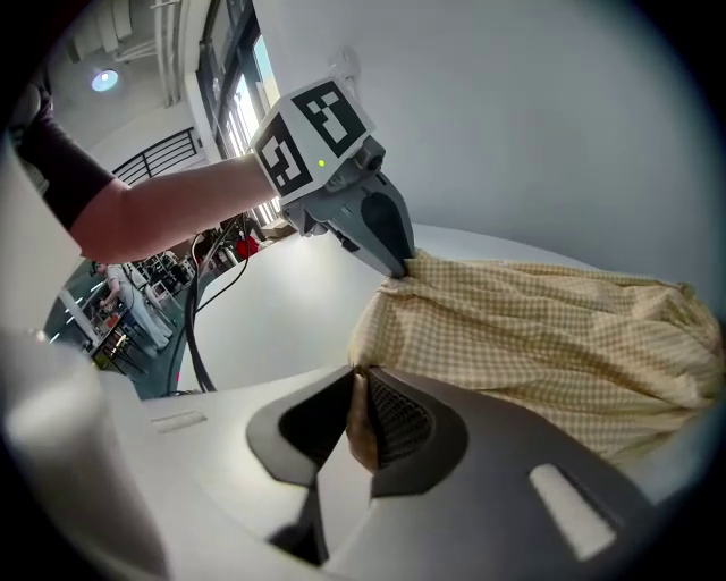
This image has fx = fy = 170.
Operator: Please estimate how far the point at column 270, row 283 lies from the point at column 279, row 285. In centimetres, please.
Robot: 5 centimetres.
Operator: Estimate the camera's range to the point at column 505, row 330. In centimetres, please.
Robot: 13 centimetres.
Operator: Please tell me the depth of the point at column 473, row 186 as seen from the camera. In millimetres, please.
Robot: 325 millimetres.
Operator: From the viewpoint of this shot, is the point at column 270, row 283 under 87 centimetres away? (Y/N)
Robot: Y.
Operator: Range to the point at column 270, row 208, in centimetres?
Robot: 204 centimetres.
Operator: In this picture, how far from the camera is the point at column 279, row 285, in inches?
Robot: 13 inches.
